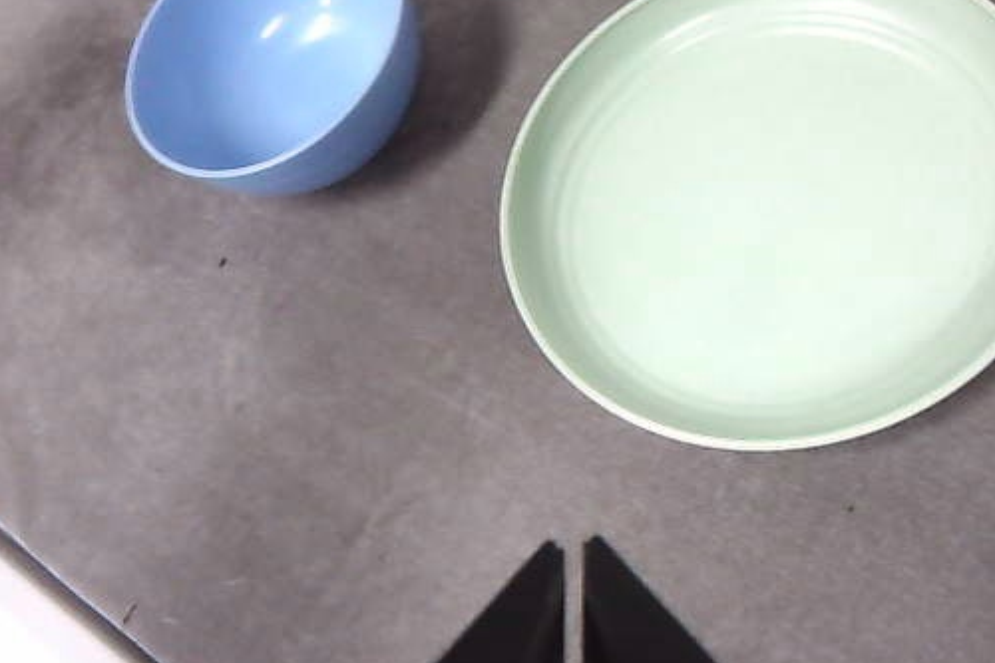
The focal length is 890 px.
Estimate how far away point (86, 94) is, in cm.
49.0
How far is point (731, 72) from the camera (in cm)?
36.3
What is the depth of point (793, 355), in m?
0.32
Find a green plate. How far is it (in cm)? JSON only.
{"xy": [789, 196], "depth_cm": 34.0}
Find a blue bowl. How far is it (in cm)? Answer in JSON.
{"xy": [271, 48], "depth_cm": 43.3}
